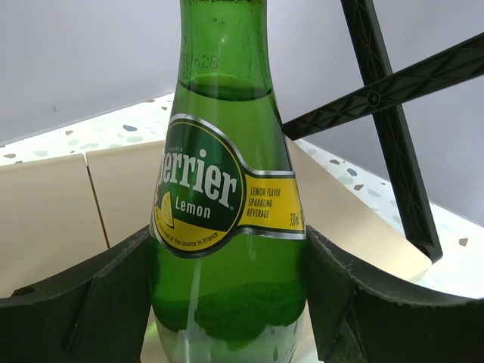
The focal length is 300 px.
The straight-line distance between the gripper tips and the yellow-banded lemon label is 0.06 metres.
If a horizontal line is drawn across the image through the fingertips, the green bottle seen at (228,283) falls below it.
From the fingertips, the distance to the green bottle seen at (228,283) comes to 0.05 metres.
